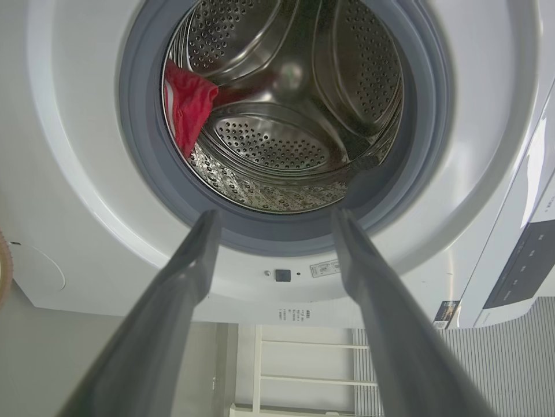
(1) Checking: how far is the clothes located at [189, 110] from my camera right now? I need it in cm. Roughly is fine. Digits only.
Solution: 41
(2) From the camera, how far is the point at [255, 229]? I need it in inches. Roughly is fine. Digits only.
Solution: 16
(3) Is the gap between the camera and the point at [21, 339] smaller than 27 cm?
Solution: no
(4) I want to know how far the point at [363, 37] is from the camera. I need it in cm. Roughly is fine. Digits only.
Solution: 57
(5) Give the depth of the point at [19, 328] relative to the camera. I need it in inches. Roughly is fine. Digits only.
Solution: 20
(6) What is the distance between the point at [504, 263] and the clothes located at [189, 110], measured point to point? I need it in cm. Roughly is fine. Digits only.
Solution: 48
